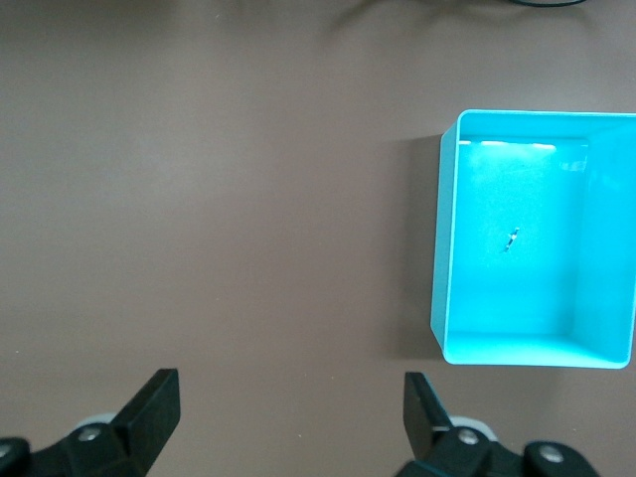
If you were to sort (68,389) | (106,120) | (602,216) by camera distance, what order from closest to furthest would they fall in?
(602,216) → (106,120) → (68,389)

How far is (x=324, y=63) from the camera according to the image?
56.3 centimetres

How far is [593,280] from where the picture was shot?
544 mm

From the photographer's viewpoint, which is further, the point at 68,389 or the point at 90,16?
the point at 68,389

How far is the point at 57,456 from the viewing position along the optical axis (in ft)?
0.326

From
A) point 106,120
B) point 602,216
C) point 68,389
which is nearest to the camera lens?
point 602,216

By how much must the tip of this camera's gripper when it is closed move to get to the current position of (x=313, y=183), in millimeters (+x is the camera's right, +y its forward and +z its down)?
(0, 415, -145)

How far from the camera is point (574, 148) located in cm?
56.4

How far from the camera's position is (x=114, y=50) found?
56.6cm

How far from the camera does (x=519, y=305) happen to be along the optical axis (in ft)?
1.922

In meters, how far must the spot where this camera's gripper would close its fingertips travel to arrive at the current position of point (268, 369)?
0.470

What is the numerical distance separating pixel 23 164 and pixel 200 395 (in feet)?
1.476

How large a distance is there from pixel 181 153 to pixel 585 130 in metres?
0.577

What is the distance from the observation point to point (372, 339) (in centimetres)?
59.9

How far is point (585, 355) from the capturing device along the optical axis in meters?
0.515

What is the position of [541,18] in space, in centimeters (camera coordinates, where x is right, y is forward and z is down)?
(32.0, 55.2, -32.2)

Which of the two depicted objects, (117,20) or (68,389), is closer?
(117,20)

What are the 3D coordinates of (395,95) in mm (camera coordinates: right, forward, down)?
(110, 566, -213)

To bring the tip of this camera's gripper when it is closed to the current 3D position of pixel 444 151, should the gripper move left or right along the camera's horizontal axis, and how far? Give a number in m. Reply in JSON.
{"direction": "right", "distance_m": 0.188}

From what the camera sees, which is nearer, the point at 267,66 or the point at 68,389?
the point at 267,66

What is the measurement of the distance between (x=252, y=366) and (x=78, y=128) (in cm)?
45.2

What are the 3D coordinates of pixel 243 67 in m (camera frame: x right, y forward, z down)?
(-0.113, 0.566, -0.256)

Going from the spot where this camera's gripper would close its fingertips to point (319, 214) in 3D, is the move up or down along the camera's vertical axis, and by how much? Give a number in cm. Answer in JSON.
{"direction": "up", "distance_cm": 9.9}

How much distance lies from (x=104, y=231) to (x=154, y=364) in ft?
0.733

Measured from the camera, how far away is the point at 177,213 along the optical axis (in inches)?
23.08

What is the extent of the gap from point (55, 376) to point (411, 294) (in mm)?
584

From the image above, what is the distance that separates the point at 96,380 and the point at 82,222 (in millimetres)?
254
